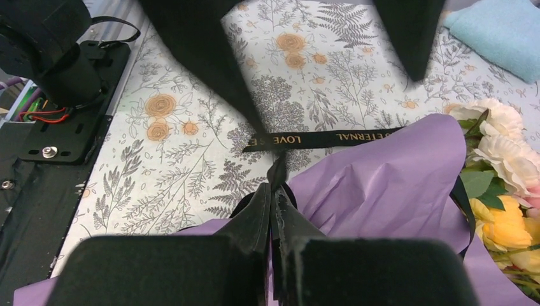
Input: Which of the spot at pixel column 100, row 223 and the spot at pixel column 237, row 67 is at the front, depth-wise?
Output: The spot at pixel column 237, row 67.
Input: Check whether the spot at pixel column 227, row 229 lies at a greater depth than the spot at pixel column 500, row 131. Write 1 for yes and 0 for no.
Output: 0
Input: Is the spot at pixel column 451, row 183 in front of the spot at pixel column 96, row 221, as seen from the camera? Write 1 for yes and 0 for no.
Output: 1
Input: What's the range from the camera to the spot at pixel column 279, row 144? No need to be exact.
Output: Approximately 34 cm.
